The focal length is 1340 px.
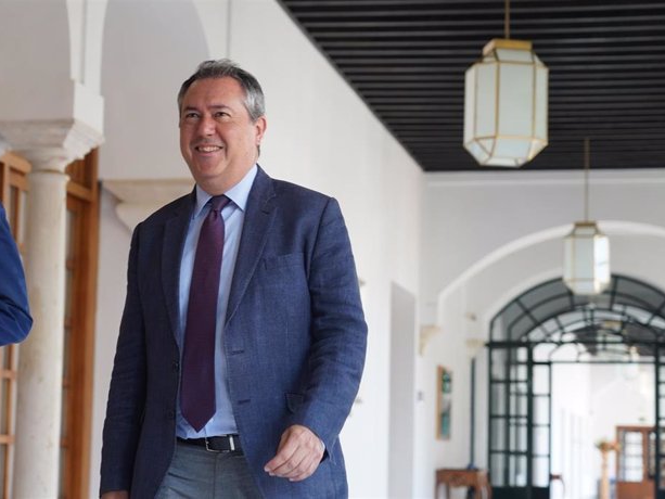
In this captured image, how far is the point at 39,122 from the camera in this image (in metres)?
5.69

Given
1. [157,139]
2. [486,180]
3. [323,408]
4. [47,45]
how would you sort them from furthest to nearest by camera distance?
1. [486,180]
2. [157,139]
3. [47,45]
4. [323,408]

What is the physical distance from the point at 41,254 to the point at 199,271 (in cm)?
323

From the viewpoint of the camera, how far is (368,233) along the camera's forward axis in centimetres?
1094

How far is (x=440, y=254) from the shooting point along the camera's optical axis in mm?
14301

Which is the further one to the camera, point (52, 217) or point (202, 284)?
point (52, 217)

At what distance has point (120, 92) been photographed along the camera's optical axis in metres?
7.17

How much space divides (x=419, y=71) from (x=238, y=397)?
7600mm

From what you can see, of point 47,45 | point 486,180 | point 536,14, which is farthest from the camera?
point 486,180

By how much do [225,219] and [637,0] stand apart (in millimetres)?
5931

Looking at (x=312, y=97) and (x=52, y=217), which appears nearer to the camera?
(x=52, y=217)

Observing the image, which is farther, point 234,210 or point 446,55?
point 446,55

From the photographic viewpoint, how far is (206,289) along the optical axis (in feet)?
8.79

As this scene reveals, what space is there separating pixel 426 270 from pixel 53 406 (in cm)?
886

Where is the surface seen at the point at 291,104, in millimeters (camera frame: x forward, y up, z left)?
(8493, 917, 261)

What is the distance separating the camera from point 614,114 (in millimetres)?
11343

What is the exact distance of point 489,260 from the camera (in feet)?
47.1

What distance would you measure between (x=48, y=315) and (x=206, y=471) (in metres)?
3.30

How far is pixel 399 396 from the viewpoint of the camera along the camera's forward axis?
1358 centimetres

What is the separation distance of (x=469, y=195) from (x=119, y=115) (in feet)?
24.5

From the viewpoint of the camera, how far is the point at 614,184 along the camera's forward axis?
13.9m

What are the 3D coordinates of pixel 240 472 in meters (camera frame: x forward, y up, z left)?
(2.58, -0.43, 0.18)

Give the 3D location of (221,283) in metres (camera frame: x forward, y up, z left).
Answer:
(2.70, -0.07, 0.22)
